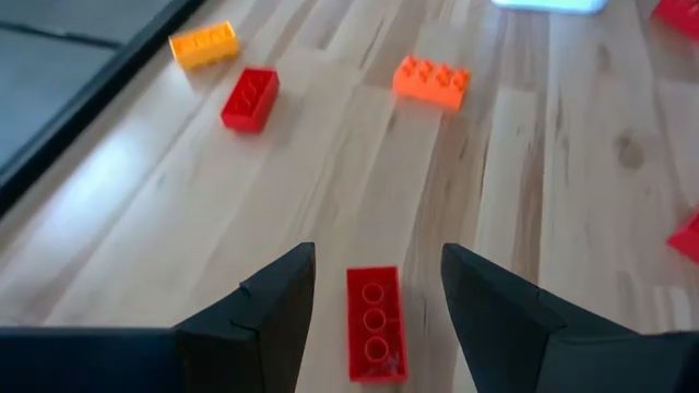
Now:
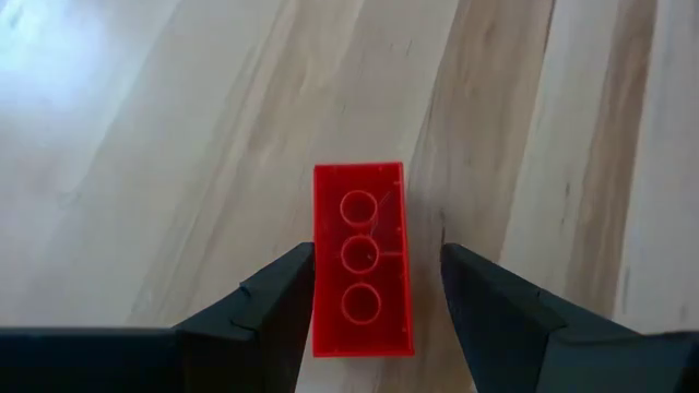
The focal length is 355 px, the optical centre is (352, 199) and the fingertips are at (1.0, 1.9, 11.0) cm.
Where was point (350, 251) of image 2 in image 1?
[368, 318]
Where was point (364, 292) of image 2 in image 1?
[377, 342]
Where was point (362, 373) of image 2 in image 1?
[377, 391]
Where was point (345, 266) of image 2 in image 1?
[366, 327]
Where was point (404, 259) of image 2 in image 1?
[401, 323]
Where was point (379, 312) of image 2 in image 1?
[387, 354]
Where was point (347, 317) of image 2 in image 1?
[368, 357]
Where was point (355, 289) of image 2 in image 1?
[372, 340]
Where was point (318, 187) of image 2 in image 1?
[349, 280]
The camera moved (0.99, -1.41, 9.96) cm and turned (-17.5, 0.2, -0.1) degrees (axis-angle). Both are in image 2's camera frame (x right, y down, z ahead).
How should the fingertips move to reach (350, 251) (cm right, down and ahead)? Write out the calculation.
Match in image 1: (368, 318)
Lens distortion: small
With the camera's turn undone = (368, 318) rotated by (17.5, -0.2, 0.1) degrees = (366, 205)
Parallax in y = 205 - 251 = -46 px
Pixels from centre = 205 - 199 = 6 px
Depth = (focal length · move down - pixels from centre · move ahead) / parallax = (355 · (-1.41) - 6 · 9.96) / (-46) = (-500.55 - 59.76) / (-46) = -560.31 / (-46) = 12.2 cm
Right of the camera = (x - centre x) · depth / focal length = (350 - 352) · 12.2 / 355 = -0.1 cm
Down from the camera = (y - centre y) · depth / focal length = (251 - 199) · 12.2 / 355 = 1.8 cm
From the fingertips = (right, down, depth) - fingertips = (-0.1, 1.8, 12.2) - (1.0, 1.9, 11.0) = (-1.1, -0.1, 1.2) cm
Would closing now pinch that exact spot? maybe
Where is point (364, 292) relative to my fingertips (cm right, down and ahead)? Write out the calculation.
Match in image 1: (377, 342)
Lens distortion: small
With the camera's turn undone = (377, 342) rotated by (17.5, -0.2, 0.1) degrees = (374, 227)
Parallax in y = 227 - 292 = -65 px
Pixels from centre = 227 - 199 = 28 px
Depth = (focal length · move down - pixels from centre · move ahead) / parallax = (355 · (-1.41) - 28 · 9.96) / (-65) = (-500.55 - 278.88) / (-65) = -779.43 / (-65) = 12.0 cm
Right of the camera = (x - centre x) · depth / focal length = (364 - 352) · 12.0 / 355 = 0.4 cm
Down from the camera = (y - centre y) · depth / focal length = (292 - 199) · 12.0 / 355 = 3.1 cm
From the fingertips = (right, down, depth) - fingertips = (0.4, 3.1, 12.0) - (1.0, 1.9, 11.0) = (-0.6, 1.2, 1.0) cm
Would closing now pinch that exact spot? maybe
